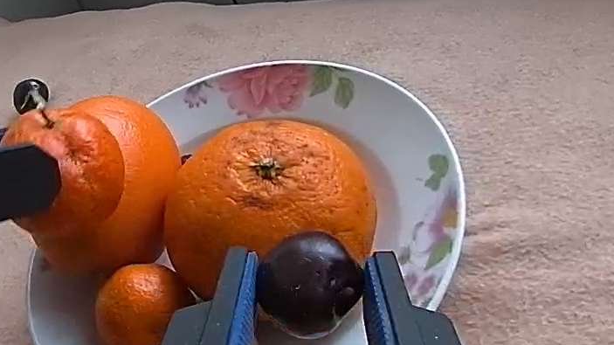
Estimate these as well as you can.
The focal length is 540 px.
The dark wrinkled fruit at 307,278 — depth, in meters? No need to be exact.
Around 0.11 m
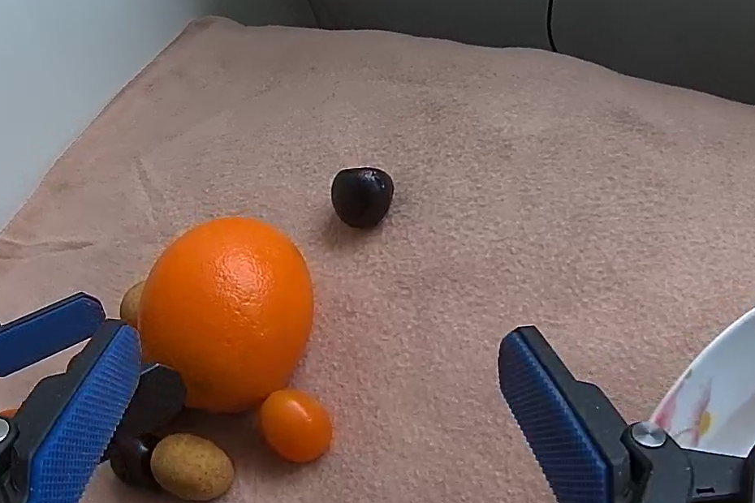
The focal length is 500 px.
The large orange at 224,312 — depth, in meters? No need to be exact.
Around 0.16 m
